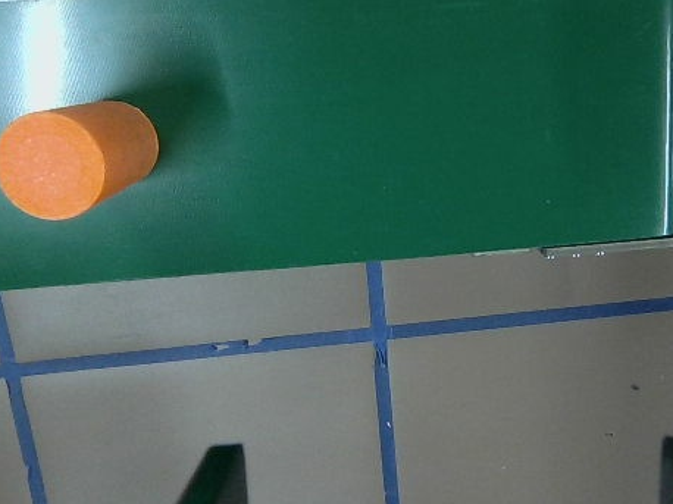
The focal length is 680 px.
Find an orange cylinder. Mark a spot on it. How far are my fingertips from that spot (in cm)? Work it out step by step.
Where the fingertips would meet: pixel (449, 458), depth ≈ 16.0 cm
Orange cylinder: pixel (63, 159), depth ≈ 27.6 cm
Forward = object depth - fingertip depth = 27.6 - 16.0 = 11.6 cm
Right of the fingertips ≈ -14.7 cm
Down from the fingertips ≈ -7.9 cm
Distance = √(forward² + right² + down²) = √(11.6² + (-14.7)² + (-7.9)²) = 20.3 cm
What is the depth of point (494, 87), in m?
0.358
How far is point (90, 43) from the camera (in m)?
0.340
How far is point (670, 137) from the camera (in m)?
0.369
